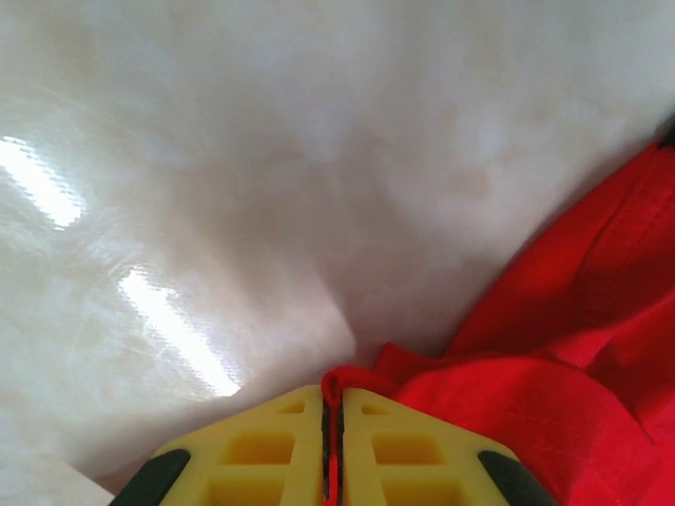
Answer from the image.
(1) Distance of the spot at (x=622, y=299) from camera < 0.09 metres?
Solution: No
(2) Distance of the spot at (x=297, y=74) from camera < 0.04 metres?
Solution: No
(3) Distance of the red t-shirt at pixel (x=548, y=381) from camera < 0.09 metres?
Solution: No
